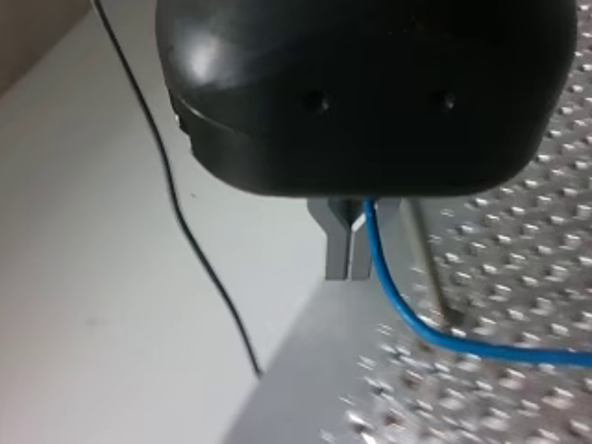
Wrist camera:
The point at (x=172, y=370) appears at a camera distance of 117 centimeters.
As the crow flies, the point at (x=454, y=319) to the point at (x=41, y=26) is 247 centimeters.
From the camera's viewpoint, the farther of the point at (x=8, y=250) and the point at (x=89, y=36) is the point at (x=89, y=36).
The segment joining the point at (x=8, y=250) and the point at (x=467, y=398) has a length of 164 centimeters.
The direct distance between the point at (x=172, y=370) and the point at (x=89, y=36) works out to 166 centimeters.
